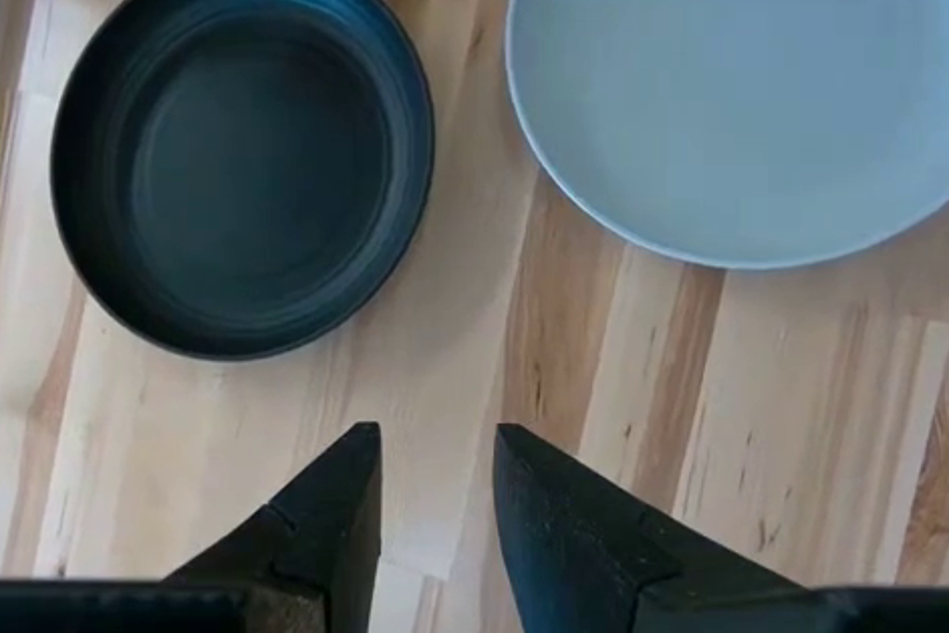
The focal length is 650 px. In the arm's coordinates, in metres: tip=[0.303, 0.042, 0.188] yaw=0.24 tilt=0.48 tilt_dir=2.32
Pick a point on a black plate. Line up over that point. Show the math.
Black plate: at (244, 132)
Where the gripper would land: (516, 410)
Gap right in the image ≈ -0.131 m
Gap up in the image ≈ 0.139 m
Image right, in the arm's axes = (cos(yaw), sin(yaw)) = (cos(0.24), sin(0.24)) = (0.971, 0.238)
Image up, in the arm's axes = (-sin(yaw), cos(yaw)) = (-0.238, 0.971)
Move = gap right × image right + gap up × image up = -0.131 × (0.971, 0.238) + 0.139 × (-0.238, 0.971) = (-0.160, 0.104) m
New position = tip + move = (0.303, 0.042) + (-0.160, 0.104) = (0.143, 0.146) m
Distance to move = √((-0.160)² + 0.104²) = 0.191 m
Lined up before the move (within 0.02 m)? 0.191 ≥ 0.02, so no
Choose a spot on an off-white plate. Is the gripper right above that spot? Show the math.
Off-white plate: at (764, 111)
Where the gripper would land: (516, 410)
Gap right in the image ≈ 0.108 m
Gap up in the image ≈ 0.128 m
Image right, in the arm's axes = (cos(yaw), sin(yaw)) = (cos(0.24), sin(0.24)) = (0.971, 0.238)
Image up, in the arm's axes = (-sin(yaw), cos(yaw)) = (-0.238, 0.971)
Move = gap right × image right + gap up × image up = 0.108 × (0.971, 0.238) + 0.128 × (-0.238, 0.971) = (0.074, 0.150) m
New position = tip + move = (0.303, 0.042) + (0.074, 0.150) = (0.377, 0.192) m
Distance to move = √(0.074² + 0.150²) = 0.167 m
Lined up (within 0.02 m)? 0.167 ≥ 0.02, so no
